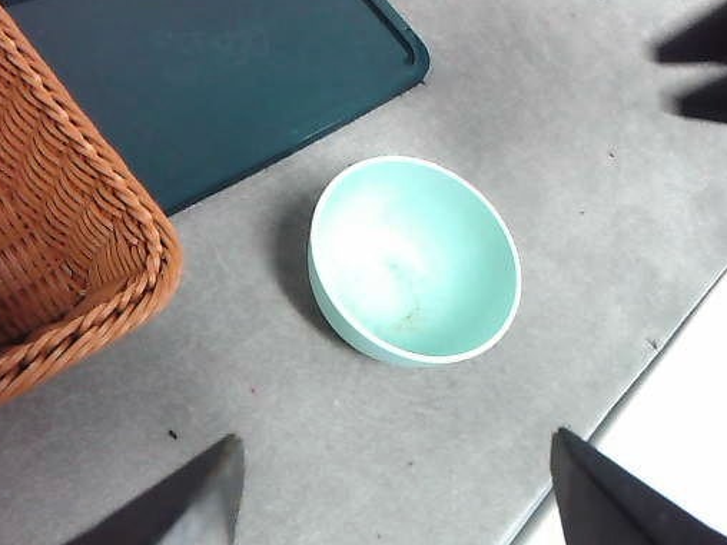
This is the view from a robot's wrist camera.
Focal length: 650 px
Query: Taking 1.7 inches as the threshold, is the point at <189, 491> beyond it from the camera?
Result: yes
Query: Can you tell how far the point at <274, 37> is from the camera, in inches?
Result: about 17.4 inches
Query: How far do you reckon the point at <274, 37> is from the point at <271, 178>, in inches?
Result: about 4.3 inches
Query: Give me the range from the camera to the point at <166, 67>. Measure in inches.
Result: about 15.8 inches
